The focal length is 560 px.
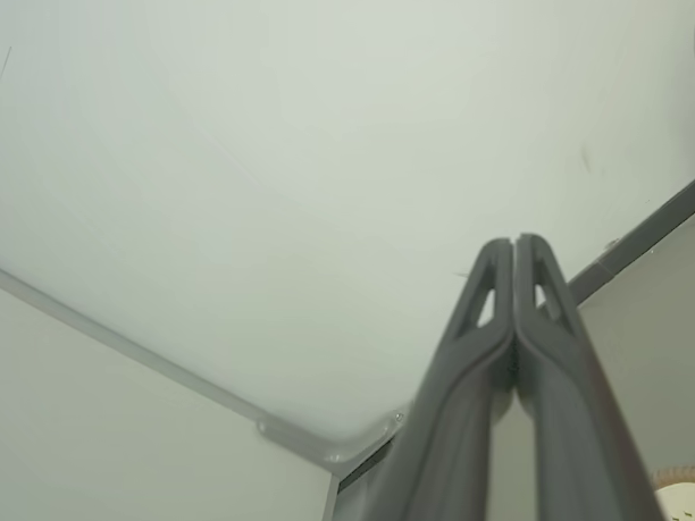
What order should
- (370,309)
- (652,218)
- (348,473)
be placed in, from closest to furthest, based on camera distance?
1. (652,218)
2. (370,309)
3. (348,473)

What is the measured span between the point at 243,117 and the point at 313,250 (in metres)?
0.230

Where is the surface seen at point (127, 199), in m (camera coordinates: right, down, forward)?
(-0.317, -0.092, 0.924)

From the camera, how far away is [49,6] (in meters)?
0.773

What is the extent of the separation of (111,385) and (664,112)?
0.956 m

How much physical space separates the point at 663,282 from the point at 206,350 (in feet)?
2.573

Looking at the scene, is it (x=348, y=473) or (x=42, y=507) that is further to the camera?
(x=348, y=473)

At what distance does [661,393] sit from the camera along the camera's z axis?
645 mm

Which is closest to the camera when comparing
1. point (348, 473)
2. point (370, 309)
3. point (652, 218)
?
point (652, 218)

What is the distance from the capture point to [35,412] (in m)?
0.933

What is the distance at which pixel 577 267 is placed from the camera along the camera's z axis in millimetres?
860

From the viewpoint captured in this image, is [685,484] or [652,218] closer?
[685,484]

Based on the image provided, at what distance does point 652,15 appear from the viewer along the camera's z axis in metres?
0.634

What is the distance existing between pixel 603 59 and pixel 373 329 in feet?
1.910

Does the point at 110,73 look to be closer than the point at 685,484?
No

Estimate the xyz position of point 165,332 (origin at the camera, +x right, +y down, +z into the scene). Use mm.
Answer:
(-304, 122, 1073)

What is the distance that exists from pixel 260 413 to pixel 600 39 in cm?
88.5

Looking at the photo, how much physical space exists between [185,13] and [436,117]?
1.106ft

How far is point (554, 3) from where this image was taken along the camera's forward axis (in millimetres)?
651

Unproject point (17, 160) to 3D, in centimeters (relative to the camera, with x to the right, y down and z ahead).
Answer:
(-46.0, -14.4, 91.4)

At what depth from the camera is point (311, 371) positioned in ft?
3.551

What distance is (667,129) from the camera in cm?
71.3

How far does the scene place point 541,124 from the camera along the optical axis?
743mm
